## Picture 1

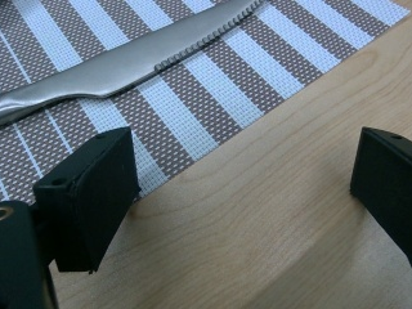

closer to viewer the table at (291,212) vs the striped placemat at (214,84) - The table
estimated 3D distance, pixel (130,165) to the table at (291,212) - 0.056 metres
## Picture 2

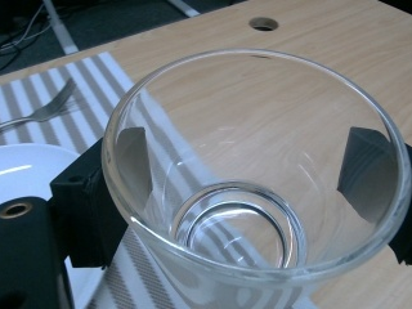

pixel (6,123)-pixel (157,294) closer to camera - Pixel (157,294)
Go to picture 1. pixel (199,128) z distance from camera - 0.111 metres
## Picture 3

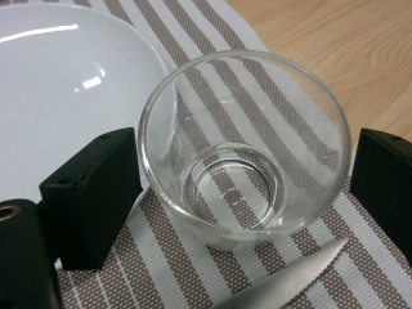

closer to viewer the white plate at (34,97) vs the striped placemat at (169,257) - The striped placemat
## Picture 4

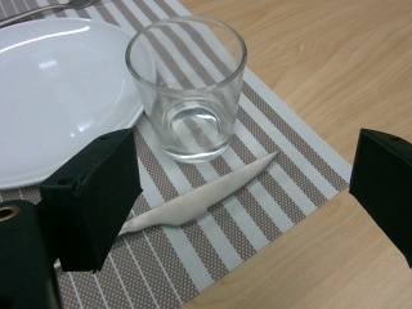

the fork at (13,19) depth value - 0.340 metres
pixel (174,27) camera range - 0.200 metres
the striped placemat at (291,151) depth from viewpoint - 0.230 metres
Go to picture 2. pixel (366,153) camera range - 0.090 metres
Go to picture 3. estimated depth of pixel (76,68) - 0.216 metres
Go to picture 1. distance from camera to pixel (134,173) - 0.093 metres
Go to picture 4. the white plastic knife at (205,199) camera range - 0.205 metres
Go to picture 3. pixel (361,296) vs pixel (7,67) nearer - Pixel (361,296)
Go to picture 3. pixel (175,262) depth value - 0.159 metres
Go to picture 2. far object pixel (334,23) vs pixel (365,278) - Pixel (334,23)
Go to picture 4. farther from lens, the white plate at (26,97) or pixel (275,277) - The white plate at (26,97)
